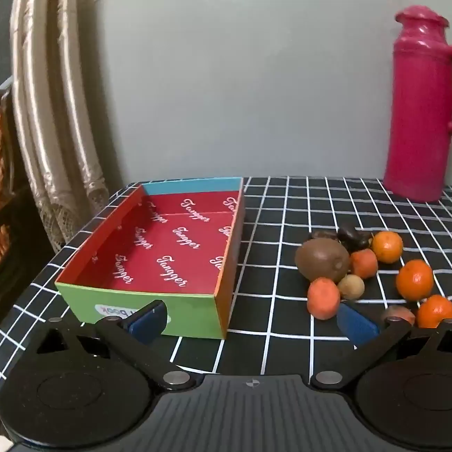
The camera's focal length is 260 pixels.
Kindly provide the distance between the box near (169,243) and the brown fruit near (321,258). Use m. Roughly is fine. A string stretched from the box near (169,243) to the brown fruit near (321,258) would measure 0.21 metres.
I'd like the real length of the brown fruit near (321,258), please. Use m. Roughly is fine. Judging from the image, the brown fruit near (321,258) is about 0.05 metres long.
